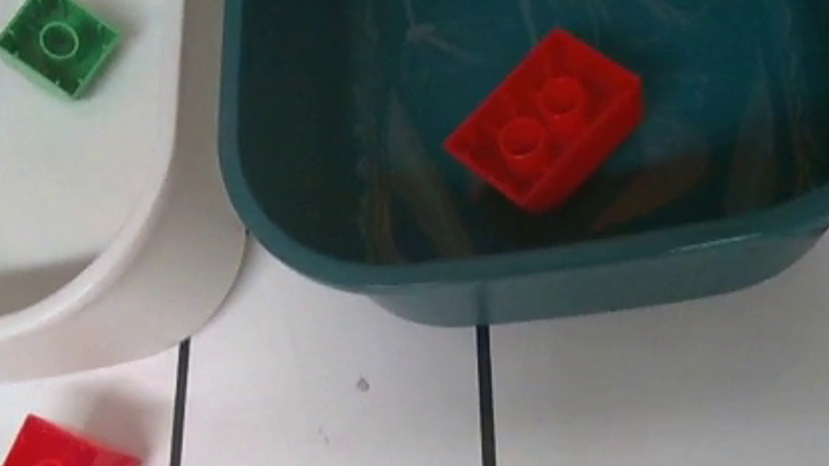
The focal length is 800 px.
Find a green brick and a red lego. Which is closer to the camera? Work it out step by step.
Green brick: pixel (57, 43), depth ≈ 29.3 cm
Red lego: pixel (567, 105), depth ≈ 22.5 cm
Comparison: 22.5 < 29.3
Answer: red lego
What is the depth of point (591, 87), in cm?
22.3
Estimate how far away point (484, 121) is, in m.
0.228
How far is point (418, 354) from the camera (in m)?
0.236
